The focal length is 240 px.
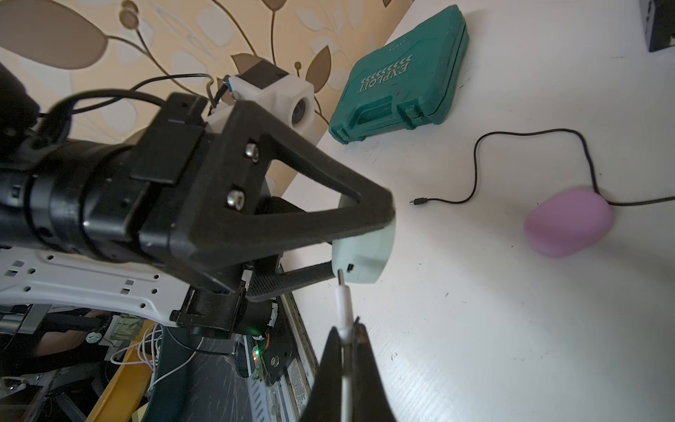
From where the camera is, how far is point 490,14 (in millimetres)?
392

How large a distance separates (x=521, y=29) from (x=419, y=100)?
0.565 ft

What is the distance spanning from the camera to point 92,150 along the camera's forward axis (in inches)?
4.71

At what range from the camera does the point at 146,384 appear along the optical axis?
55.6cm

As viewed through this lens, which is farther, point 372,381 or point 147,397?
point 147,397

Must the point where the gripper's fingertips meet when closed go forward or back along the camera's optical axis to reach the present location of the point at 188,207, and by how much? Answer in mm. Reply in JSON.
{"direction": "back", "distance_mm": 17}

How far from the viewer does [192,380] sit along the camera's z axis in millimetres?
524

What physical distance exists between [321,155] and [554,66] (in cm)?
34.0

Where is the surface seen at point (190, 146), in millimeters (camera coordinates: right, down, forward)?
(-61, -23, 94)

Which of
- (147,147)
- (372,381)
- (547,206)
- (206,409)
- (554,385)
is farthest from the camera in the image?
(206,409)

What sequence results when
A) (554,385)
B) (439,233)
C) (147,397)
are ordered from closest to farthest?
(554,385) → (439,233) → (147,397)

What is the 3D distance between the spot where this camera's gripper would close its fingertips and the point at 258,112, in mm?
96

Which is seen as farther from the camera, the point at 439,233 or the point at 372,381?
the point at 439,233

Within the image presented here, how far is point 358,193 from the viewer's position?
0.342 feet

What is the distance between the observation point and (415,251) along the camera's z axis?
0.972 feet

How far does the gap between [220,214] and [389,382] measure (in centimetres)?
25.9

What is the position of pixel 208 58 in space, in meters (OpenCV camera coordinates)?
(-0.290, -0.297, 0.506)

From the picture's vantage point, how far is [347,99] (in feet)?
1.628

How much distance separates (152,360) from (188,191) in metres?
0.749

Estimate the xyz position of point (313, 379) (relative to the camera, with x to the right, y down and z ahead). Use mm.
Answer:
(-40, 214, 314)

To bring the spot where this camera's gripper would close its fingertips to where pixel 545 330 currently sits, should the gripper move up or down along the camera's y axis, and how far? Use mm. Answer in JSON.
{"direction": "down", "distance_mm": 42}

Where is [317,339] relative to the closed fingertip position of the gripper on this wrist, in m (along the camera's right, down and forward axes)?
(-0.038, 0.128, 0.246)

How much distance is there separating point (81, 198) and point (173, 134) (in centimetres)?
5.9

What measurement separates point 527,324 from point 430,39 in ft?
1.279

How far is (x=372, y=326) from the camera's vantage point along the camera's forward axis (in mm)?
291

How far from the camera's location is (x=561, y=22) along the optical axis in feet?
0.978

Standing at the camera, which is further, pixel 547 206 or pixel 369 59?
pixel 369 59
